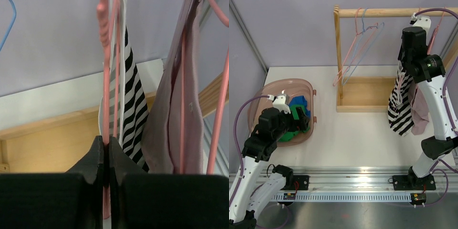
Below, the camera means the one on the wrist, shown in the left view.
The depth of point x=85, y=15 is 445 mm.
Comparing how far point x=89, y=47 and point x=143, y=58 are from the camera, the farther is point x=143, y=58.
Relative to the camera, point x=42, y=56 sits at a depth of 521 mm.
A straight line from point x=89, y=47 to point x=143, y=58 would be 224 mm long.
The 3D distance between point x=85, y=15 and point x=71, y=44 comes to 95 mm.
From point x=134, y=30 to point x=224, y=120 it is 383 mm.
